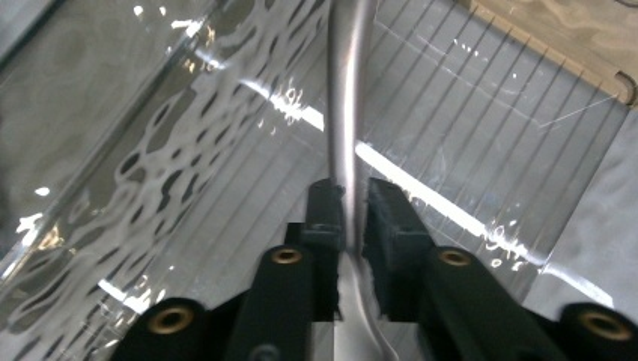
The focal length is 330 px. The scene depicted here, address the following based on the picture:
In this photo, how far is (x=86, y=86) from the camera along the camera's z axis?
0.157 metres

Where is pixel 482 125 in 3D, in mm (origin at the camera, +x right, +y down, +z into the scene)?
(78, -26, 155)

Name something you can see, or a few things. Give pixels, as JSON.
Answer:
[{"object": "metal utensil", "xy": [346, 113]}]

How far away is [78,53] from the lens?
0.520 ft

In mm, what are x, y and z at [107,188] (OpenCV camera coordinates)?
(-60, 2, 92)

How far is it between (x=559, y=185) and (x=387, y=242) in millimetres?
125

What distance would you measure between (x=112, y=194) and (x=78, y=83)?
9.7 cm

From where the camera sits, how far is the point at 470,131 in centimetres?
15.5

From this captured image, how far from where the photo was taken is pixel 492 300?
5.6 centimetres

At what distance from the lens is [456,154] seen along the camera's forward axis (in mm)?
153

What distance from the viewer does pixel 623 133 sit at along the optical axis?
0.499 ft

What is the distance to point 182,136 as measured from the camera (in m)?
0.110

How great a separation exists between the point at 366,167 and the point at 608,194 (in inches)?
4.06

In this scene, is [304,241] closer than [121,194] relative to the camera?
Yes

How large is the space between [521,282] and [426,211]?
0.173 ft

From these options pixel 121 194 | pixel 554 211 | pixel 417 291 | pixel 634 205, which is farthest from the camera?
pixel 554 211

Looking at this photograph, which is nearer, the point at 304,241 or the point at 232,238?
the point at 304,241

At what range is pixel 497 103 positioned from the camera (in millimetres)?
157
